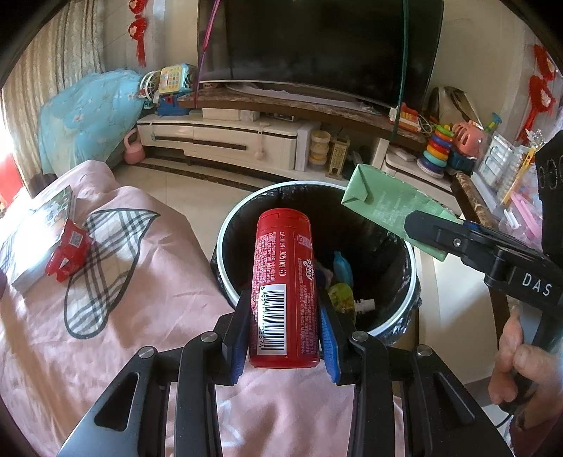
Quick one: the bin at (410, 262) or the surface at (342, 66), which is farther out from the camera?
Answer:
The surface at (342, 66) is further away.
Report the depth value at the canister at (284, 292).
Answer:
The camera is 0.09 metres from the canister at (284, 292).
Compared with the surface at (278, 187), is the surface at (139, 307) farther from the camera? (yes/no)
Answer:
no
